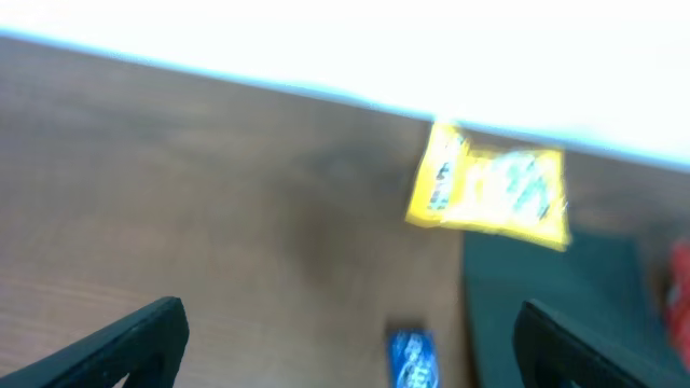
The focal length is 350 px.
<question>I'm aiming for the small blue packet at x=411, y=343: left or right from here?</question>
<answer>Right</answer>
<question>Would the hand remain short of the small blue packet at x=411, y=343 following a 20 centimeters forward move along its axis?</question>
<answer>No</answer>
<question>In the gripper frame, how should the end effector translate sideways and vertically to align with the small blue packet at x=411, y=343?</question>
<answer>Right by 5.4 centimeters; down by 17.2 centimeters</answer>
